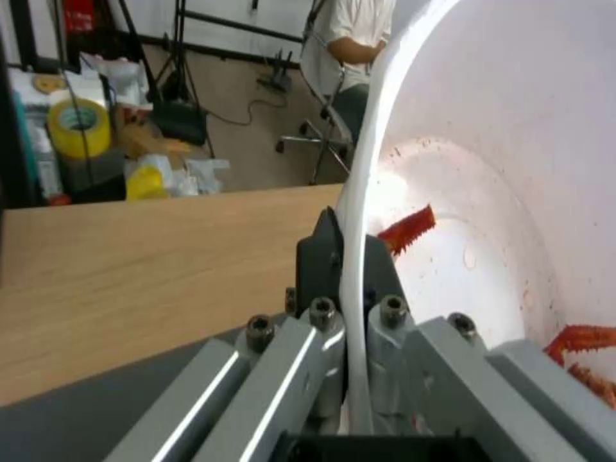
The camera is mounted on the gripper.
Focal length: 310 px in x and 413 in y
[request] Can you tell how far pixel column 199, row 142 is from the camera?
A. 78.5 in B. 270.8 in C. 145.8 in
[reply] A
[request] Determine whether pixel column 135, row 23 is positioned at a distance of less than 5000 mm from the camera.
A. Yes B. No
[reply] A
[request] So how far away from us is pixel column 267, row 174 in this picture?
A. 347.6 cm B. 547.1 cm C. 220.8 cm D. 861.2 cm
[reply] C
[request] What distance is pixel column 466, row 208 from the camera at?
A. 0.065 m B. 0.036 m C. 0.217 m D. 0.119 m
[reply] C
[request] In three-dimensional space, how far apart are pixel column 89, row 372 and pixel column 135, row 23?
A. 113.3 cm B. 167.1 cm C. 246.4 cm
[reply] C
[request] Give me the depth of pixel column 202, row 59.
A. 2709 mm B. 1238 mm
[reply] A
